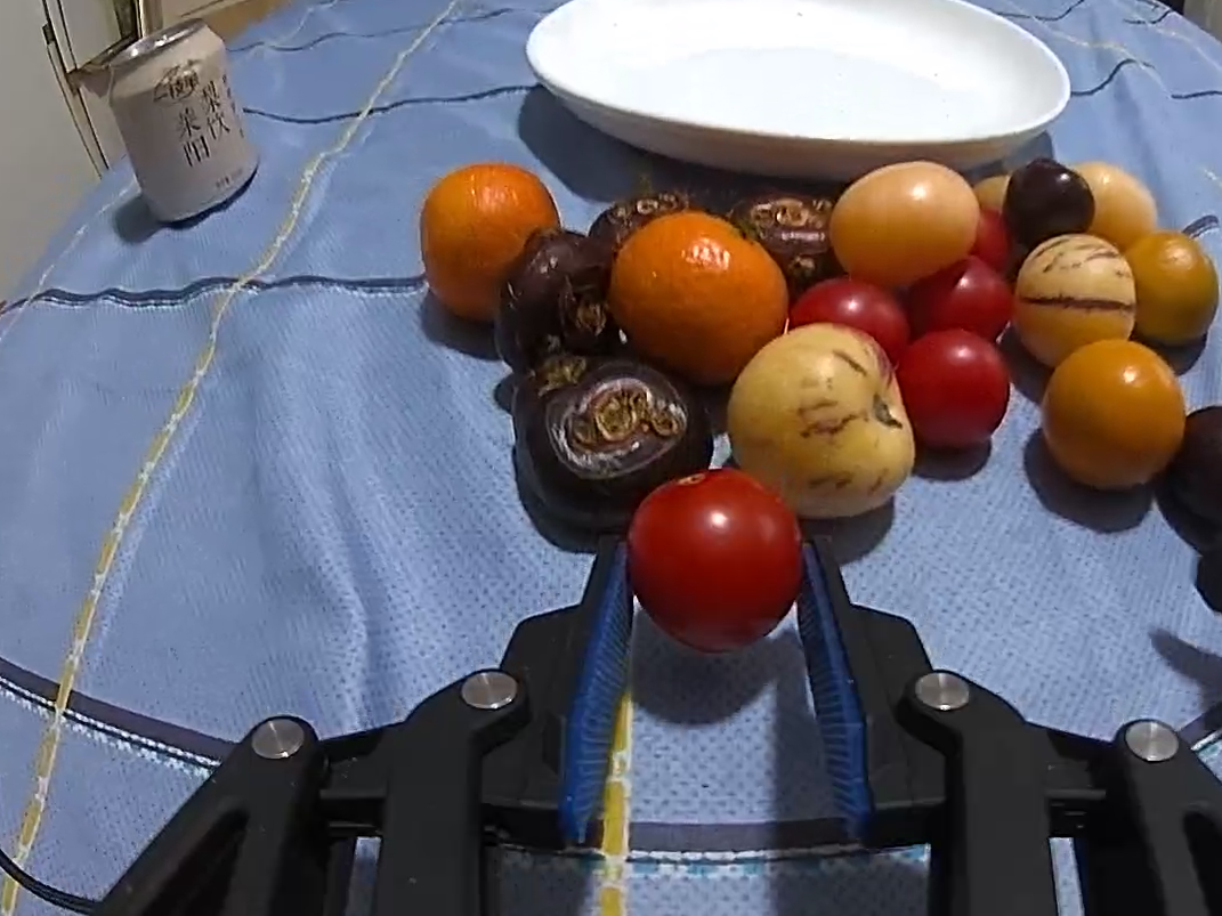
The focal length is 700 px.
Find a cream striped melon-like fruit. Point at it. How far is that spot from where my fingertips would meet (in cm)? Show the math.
Where the fingertips would meet: pixel (711, 570), depth ≈ 13.1 cm
Cream striped melon-like fruit: pixel (820, 423), depth ≈ 13.4 cm
Forward = object depth - fingertip depth = 13.4 - 13.1 = 0.3 cm
Right of the fingertips ≈ 2.1 cm
Down from the fingertips ≈ -2.8 cm
Total distance = sqrt(forward^2 + right^2 + down^2) = sqrt(0.3^2 + 2.1^2 + (-2.8)^2) = 3.5 cm
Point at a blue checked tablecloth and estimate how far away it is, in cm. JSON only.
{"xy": [187, 503], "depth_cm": 15.3}
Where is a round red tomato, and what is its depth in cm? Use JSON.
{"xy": [718, 557], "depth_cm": 10.7}
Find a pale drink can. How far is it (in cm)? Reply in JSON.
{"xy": [184, 121], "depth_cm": 23.4}
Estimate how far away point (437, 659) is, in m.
0.128
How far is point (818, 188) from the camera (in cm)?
25.3
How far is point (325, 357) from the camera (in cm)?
19.2
